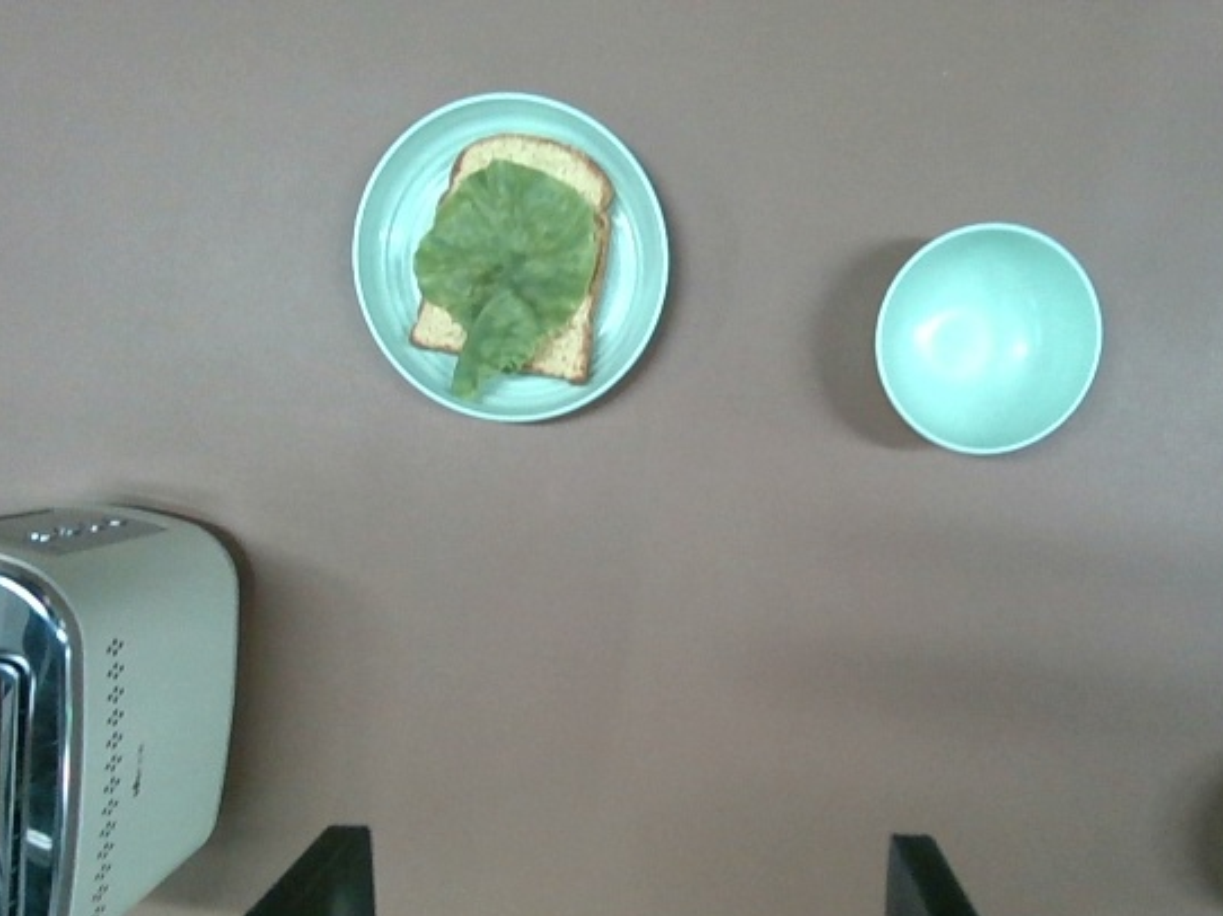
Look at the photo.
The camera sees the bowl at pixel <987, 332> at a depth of 56.0 centimeters.
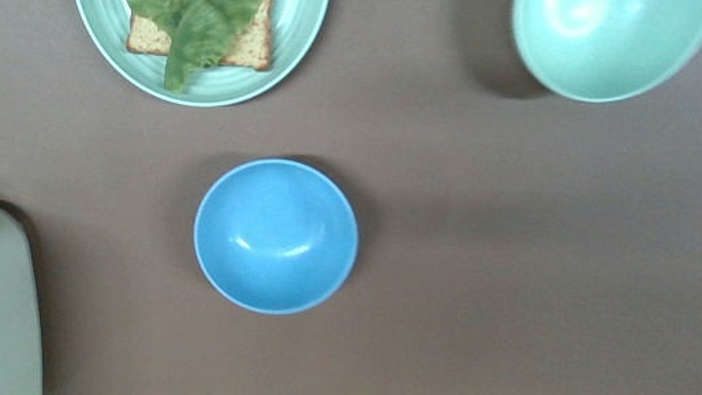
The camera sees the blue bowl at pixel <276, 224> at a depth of 47.7 centimeters.
